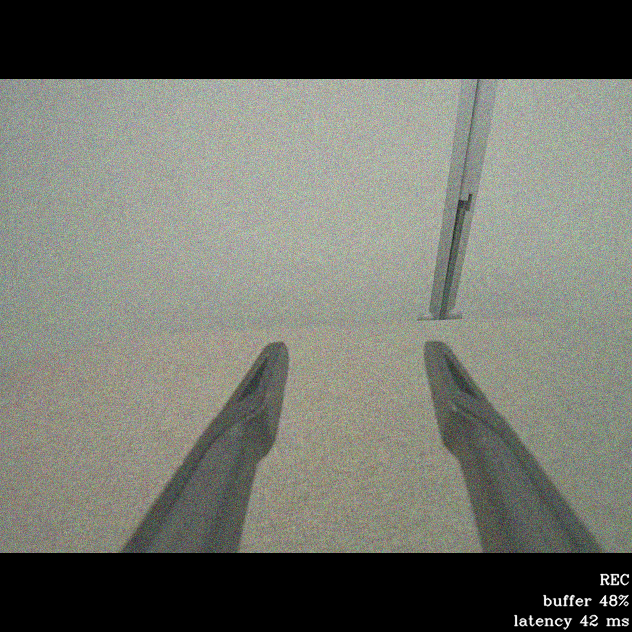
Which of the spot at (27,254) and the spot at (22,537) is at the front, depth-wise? The spot at (22,537).
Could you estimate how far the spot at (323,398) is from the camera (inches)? About 12.4 inches.
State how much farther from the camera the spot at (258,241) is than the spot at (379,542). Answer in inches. About 20.1 inches.
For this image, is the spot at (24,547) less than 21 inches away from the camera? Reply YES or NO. YES.
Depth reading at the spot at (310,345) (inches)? About 16.0 inches.
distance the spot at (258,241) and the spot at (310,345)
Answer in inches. About 14.4 inches.
